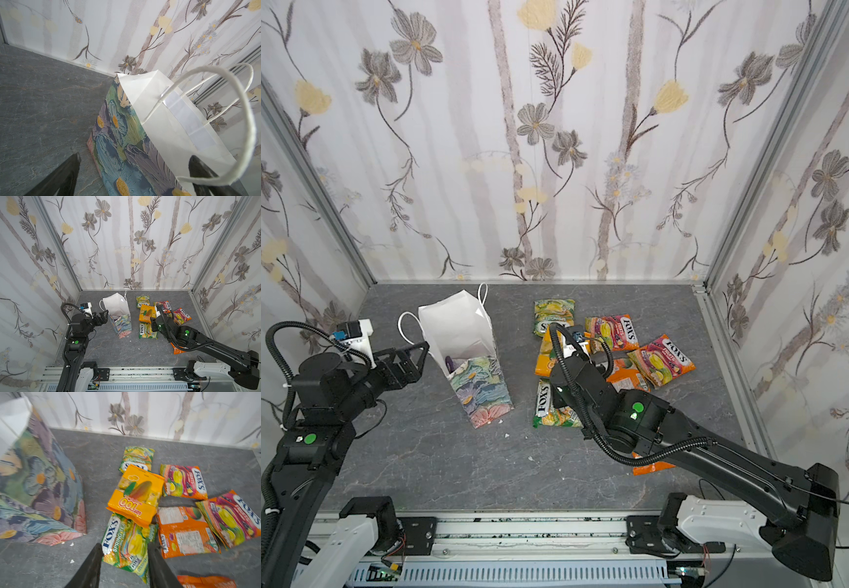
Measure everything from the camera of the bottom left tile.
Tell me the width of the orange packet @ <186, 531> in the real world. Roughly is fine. Somewhere near 13 cm.
